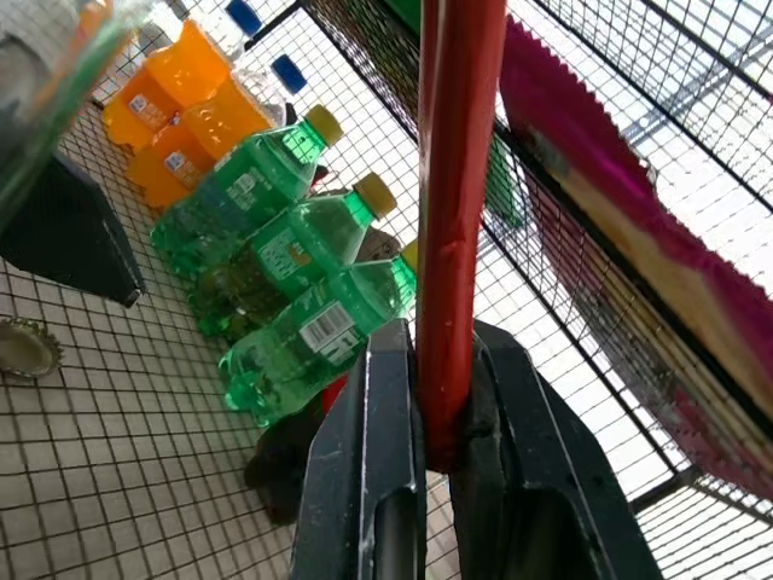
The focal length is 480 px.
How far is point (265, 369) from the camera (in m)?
0.308
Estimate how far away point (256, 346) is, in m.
0.319
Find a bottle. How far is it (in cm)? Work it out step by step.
Location: (263, 175)
Edge pixels: (165, 256), (334, 118)
Size in pixels = sqrt((334 - 165)^2 + (256 - 118)^2) = 218 px
Real size: about 16.0 cm
Depth = focal length * real size / size in pixels = 480 * 16.0 / 218 = 35.2 cm
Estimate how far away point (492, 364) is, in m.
0.074
